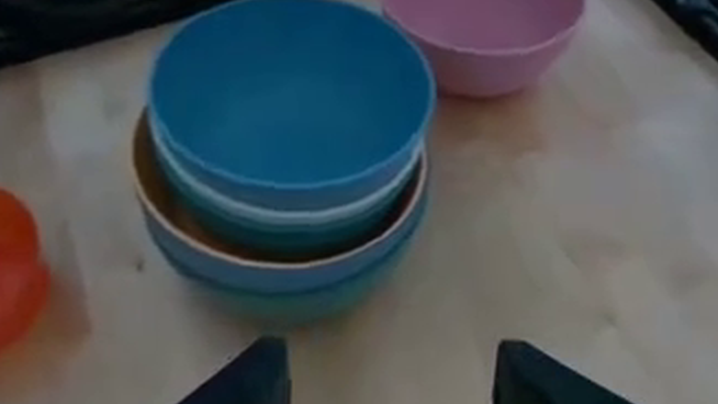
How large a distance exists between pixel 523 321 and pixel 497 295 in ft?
0.078

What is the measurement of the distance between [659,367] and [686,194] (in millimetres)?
142

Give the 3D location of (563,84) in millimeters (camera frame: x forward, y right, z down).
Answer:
(581, 160, -92)

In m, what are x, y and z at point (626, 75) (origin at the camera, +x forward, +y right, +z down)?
(0.587, 0.211, -0.099)

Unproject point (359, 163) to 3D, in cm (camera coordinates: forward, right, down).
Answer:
(40.3, -0.1, -2.1)

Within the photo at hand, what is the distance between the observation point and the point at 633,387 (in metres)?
0.420

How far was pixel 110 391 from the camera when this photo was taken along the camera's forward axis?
413 millimetres

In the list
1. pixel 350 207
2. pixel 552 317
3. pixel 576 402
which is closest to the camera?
pixel 576 402

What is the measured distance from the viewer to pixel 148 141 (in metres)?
0.400

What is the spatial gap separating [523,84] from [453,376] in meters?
0.228

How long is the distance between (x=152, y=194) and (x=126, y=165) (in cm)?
16.1

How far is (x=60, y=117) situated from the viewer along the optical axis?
556mm

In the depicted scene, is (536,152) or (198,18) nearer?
(198,18)

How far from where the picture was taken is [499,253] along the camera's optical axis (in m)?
0.478

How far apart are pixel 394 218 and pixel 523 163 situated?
173mm

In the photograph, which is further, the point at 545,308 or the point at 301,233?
the point at 545,308

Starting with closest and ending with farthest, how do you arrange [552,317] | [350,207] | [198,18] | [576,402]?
[576,402] < [350,207] < [198,18] < [552,317]

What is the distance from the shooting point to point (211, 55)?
403mm

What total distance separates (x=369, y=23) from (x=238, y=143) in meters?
0.099

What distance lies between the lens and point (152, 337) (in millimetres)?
436

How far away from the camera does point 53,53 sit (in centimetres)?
60.2

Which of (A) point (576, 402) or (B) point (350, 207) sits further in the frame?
(B) point (350, 207)

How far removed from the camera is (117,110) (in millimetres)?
559
